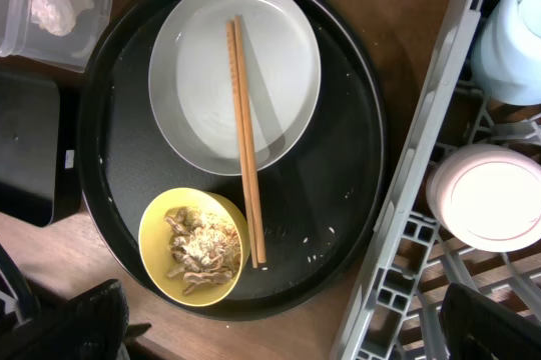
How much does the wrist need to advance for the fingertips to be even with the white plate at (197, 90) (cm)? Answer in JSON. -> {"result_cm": 28.4}
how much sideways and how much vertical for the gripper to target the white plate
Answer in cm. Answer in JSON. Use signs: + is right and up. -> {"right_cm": -9.0, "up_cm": 1.4}
